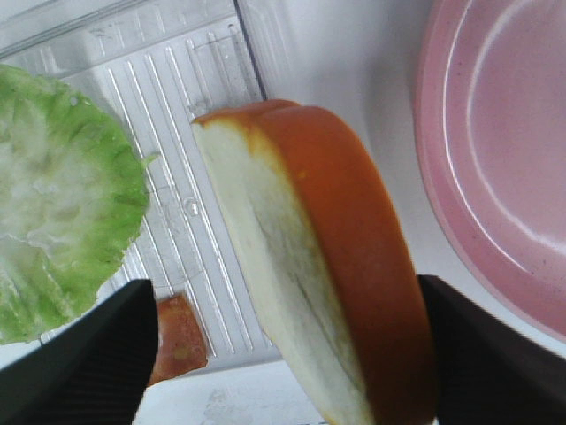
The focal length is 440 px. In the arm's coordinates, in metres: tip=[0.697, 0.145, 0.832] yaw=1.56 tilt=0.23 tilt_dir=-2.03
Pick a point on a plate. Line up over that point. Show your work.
Plate: pixel (490, 112)
Spot straight below the gripper: (318, 207)
Offset right in the picture ≈ 0.070 m
Offset up in the picture ≈ 0.049 m
Picture right, in the arm's axes = (cos(yaw), sin(yaw)) = (cos(1.56), sin(1.56)) = (0.011, 1.000)
Picture up, in the arm's axes = (-sin(yaw), cos(yaw)) = (-1.000, 0.011)
Move = offset right × picture right + offset up × picture up = 0.070 × (0.011, 1.000) + 0.049 × (-1.000, 0.011) = (-0.048, 0.071) m
Goal = tip + move = (0.697, 0.145) + (-0.048, 0.071) = (0.649, 0.216) m
Distance to move = √((-0.048)² + 0.071²) = 0.086 m
Lined up before the move (within 0.02 m)? 0.086 ≥ 0.02, so no
